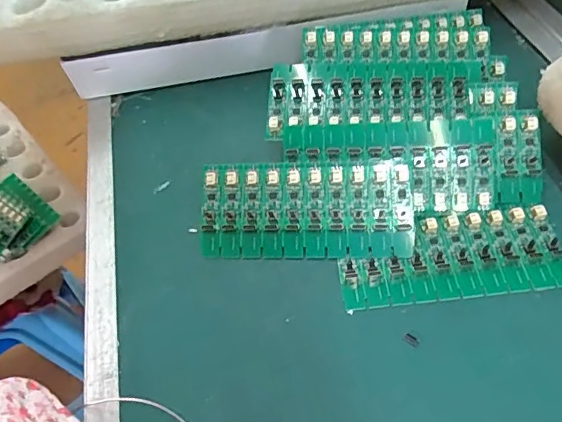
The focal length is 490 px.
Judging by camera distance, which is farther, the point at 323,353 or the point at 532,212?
the point at 532,212

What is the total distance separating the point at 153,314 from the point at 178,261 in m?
0.039

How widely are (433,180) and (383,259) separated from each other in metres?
0.065

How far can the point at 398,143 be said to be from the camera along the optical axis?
0.325 meters

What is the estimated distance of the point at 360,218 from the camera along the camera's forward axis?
0.314 meters

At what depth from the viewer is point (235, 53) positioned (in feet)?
1.383

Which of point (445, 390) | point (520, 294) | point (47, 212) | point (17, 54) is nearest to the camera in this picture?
point (445, 390)

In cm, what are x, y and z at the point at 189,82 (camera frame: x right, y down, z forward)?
(-8.1, -11.4, 43.9)

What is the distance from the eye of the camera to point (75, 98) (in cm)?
136.4

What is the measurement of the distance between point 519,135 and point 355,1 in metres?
0.178

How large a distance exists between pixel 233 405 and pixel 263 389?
0.70 inches

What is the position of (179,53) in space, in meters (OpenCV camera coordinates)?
(-0.084, -0.130, 0.412)

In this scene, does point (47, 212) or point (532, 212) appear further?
point (47, 212)

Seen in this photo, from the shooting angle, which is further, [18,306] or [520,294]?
[18,306]

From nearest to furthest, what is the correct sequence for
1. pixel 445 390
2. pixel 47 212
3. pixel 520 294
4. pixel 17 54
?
pixel 445 390 → pixel 520 294 → pixel 17 54 → pixel 47 212

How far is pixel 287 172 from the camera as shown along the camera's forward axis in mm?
326

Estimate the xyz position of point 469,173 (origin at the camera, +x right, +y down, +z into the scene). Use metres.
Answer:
(0.125, -0.025, 0.318)

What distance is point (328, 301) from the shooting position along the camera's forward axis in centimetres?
29.6

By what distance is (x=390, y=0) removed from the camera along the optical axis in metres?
0.406

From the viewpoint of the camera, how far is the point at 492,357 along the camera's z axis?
262 millimetres

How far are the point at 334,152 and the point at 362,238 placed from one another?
6.1 cm

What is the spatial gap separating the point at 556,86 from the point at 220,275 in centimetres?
24.7

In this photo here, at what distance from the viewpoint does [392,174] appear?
0.314 metres
